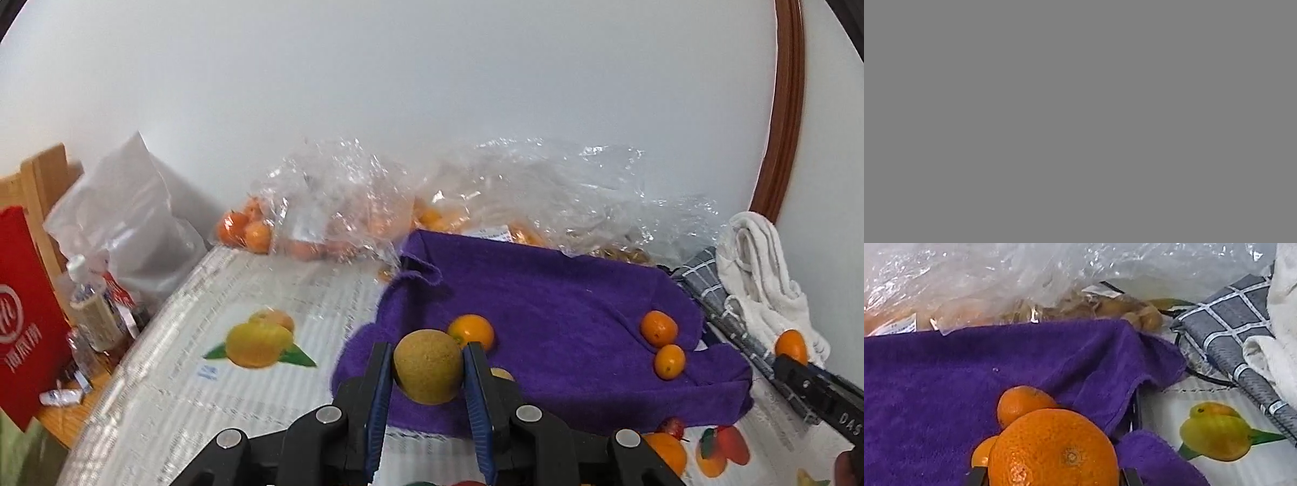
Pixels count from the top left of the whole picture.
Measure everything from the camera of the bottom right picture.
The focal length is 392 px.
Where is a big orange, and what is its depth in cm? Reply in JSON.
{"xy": [1053, 474], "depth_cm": 10.0}
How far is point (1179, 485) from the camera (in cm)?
17.6
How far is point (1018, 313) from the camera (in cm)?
36.6
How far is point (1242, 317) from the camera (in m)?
0.30
